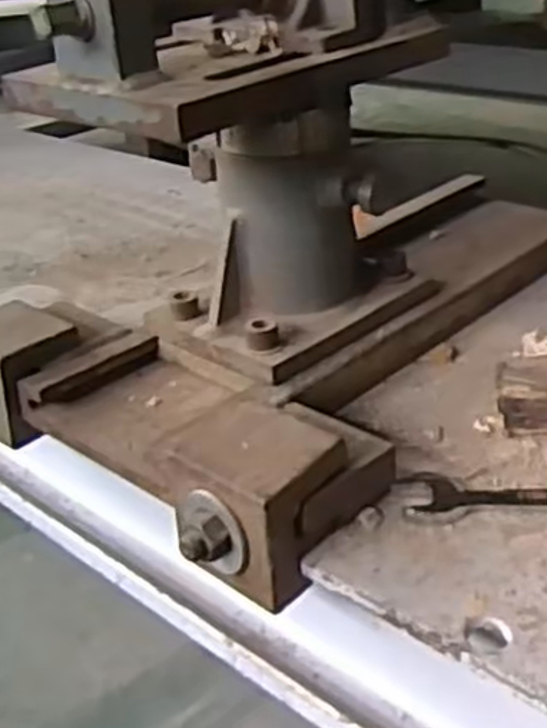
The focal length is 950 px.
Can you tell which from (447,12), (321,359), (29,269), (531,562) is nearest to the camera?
(531,562)

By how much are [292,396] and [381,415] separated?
0.074 m

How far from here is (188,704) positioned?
119.2 centimetres

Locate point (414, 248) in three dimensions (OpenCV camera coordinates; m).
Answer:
(0.137, -0.113, 0.916)

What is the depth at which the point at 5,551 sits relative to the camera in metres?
1.497

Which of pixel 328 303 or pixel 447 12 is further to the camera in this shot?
pixel 447 12

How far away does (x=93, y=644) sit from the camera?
130.0 cm

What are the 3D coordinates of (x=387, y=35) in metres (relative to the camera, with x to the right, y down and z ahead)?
(0.080, -0.229, 0.638)

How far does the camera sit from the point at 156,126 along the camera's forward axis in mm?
521

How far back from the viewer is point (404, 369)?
742 millimetres

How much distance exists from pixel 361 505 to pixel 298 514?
2.19 inches

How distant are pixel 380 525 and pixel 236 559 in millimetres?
88

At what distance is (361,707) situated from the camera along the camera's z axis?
1.976 ft

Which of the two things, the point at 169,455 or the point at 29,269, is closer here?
the point at 169,455

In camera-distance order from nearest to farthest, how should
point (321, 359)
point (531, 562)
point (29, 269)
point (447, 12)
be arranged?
point (531, 562)
point (321, 359)
point (29, 269)
point (447, 12)

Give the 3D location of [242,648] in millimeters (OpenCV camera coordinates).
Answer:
(-20, 183, 651)

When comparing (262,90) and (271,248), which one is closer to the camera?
(262,90)

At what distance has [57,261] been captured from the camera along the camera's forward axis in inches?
39.90

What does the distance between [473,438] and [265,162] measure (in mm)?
238

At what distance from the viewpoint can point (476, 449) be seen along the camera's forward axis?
640mm

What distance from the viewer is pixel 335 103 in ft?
2.129

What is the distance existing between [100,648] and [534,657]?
2.969 ft

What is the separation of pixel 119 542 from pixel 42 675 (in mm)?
604
